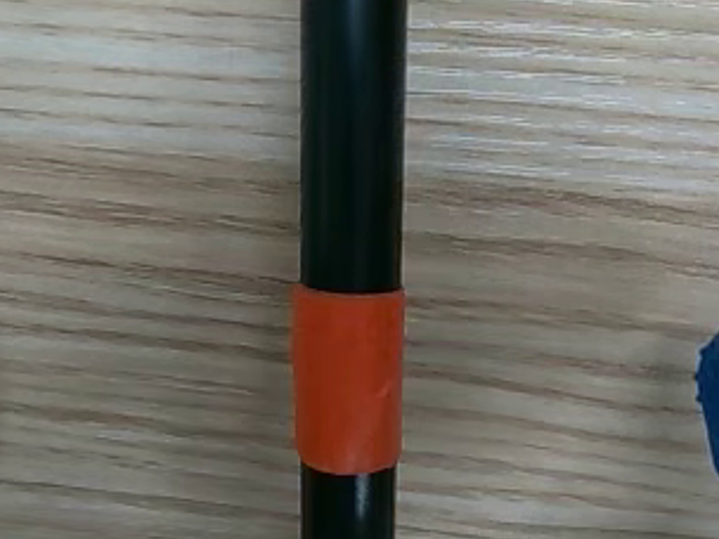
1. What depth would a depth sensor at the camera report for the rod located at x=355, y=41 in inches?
3.3 inches
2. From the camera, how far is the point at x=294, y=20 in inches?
4.8 inches
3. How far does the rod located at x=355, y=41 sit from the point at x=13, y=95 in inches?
2.5 inches
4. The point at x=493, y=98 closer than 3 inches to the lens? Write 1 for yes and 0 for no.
0
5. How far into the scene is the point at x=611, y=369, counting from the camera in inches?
5.3 inches
